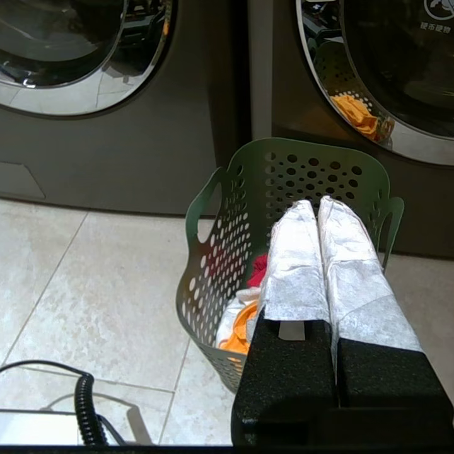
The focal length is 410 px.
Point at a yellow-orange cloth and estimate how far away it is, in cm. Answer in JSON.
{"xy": [352, 108], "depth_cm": 65.8}
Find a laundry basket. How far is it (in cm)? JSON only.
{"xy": [282, 171], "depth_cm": 77.5}
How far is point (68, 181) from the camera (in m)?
0.908
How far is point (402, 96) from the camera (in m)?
0.644
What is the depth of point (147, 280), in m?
0.885
